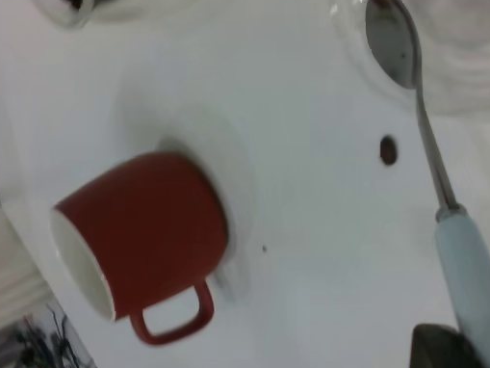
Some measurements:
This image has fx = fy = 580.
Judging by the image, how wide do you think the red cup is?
10.8 cm

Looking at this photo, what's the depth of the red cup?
34.0 cm

